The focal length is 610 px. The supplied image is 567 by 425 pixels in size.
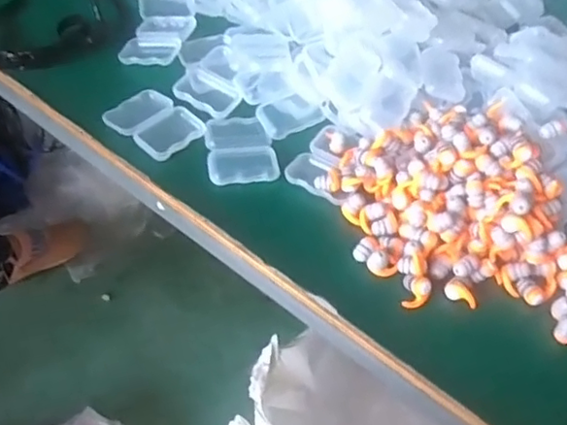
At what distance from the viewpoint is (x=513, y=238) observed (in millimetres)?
420

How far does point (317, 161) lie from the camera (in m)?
0.50

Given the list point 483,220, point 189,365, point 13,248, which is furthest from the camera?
point 189,365

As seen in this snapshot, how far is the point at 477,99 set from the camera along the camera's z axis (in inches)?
21.51

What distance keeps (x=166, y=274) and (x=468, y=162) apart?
927 mm

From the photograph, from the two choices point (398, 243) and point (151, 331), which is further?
point (151, 331)

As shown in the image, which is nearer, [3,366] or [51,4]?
[51,4]

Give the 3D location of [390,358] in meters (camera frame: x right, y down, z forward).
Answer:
(0.070, 0.096, 0.400)

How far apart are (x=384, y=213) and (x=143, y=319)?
2.881 feet

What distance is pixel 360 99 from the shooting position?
0.51 meters

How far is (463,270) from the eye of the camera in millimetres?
417

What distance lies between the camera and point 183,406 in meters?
1.15

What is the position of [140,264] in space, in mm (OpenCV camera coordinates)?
(-301, 109, 1274)

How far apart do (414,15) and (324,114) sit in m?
0.12

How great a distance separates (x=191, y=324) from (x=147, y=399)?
0.17 meters

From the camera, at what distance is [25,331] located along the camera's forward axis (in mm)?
1134

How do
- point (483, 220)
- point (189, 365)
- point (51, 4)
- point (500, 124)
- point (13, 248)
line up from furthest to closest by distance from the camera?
point (189, 365) → point (13, 248) → point (51, 4) → point (500, 124) → point (483, 220)

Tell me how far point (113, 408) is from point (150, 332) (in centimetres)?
16.4

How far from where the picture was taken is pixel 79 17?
0.61 metres

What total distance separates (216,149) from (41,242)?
0.85 metres

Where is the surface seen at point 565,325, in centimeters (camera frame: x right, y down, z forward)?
(18.4, 7.4, 39.8)

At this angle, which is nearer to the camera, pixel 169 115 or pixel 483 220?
pixel 483 220

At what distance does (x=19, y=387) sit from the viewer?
1.07 m
